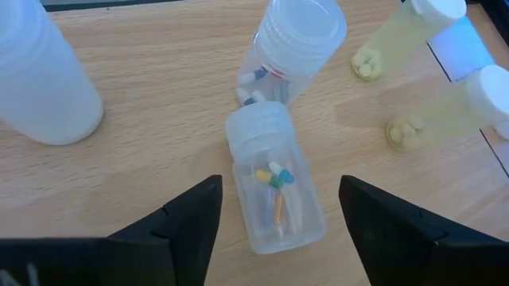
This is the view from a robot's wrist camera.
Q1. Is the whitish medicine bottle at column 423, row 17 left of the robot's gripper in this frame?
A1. no

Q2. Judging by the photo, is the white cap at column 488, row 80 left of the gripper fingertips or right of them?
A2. right

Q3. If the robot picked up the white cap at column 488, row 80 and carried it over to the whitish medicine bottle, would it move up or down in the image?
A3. up

